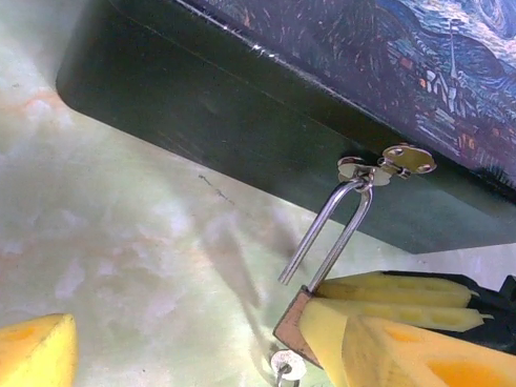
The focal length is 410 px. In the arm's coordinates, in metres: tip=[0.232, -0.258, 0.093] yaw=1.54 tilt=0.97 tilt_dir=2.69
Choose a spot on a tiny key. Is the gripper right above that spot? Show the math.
Tiny key: at (287, 362)
Where the gripper would land: (105, 315)
Offset right in the picture ≈ 0.090 m
Offset up in the picture ≈ -0.019 m
Picture right, in the arm's axes = (cos(yaw), sin(yaw)) = (cos(1.54), sin(1.54)) = (0.031, 1.000)
Picture up, in the arm's axes = (-sin(yaw), cos(yaw)) = (-1.000, 0.031)
Move = offset right × picture right + offset up × picture up = 0.090 × (0.031, 1.000) + (-0.019) × (-1.000, 0.031) = (0.022, 0.089) m
Goal = tip + move = (0.232, -0.258) + (0.022, 0.089) = (0.254, -0.169) m
Length of the move = √(0.022² + 0.089²) = 0.092 m
Lined up (within 0.02 m)? 0.092 ≥ 0.02, so no
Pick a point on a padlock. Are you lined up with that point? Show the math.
Padlock: at (294, 323)
Where the gripper would land: (105, 315)
Offset right in the picture ≈ 0.080 m
Offset up in the picture ≈ -0.002 m
Picture right, in the arm's axes = (cos(yaw), sin(yaw)) = (cos(1.54), sin(1.54)) = (0.031, 1.000)
Picture up, in the arm's axes = (-sin(yaw), cos(yaw)) = (-1.000, 0.031)
Move = offset right × picture right + offset up × picture up = 0.080 × (0.031, 1.000) + (-0.002) × (-1.000, 0.031) = (0.004, 0.080) m
Goal = tip + move = (0.232, -0.258) + (0.004, 0.080) = (0.236, -0.178) m
Length of the move = √(0.004² + 0.080²) = 0.080 m
Lined up (within 0.02 m)? 0.080 ≥ 0.02, so no
